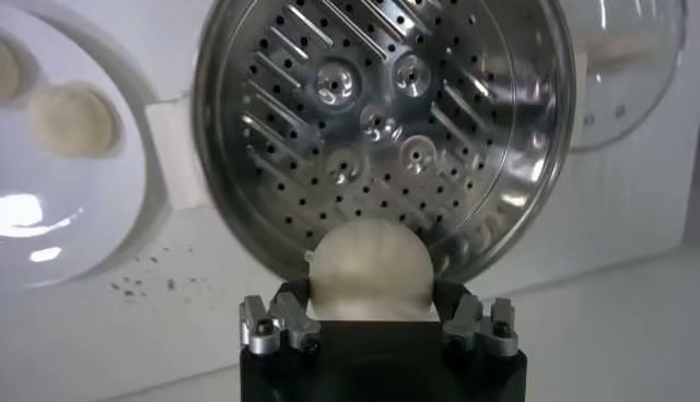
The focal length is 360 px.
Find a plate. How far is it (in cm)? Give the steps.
Position in the image: (71, 199)
Endpoints: (72, 42), (72, 276)
Span in pixels = 276 - 42 = 234 px
Actual span ≈ 27.7 cm
Distance = focal length * actual span / span in pixels = 360 * 27.7 / 234 = 42.6 cm
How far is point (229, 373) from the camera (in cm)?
52.7
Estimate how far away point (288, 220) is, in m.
0.352
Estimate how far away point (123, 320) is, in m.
0.494
